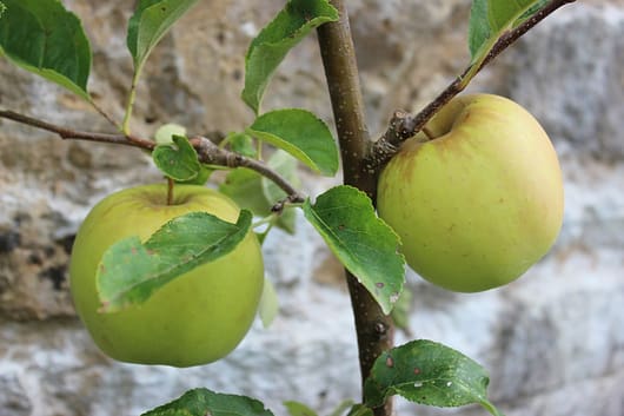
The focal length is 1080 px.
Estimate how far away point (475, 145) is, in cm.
43.0
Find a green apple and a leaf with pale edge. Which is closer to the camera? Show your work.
Green apple: at (475, 193), depth ≈ 42.6 cm
Leaf with pale edge: at (164, 256), depth ≈ 37.6 cm
Compare the depths: 37.6 < 42.6
Answer: leaf with pale edge
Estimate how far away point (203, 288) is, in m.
0.429
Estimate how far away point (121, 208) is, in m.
0.443
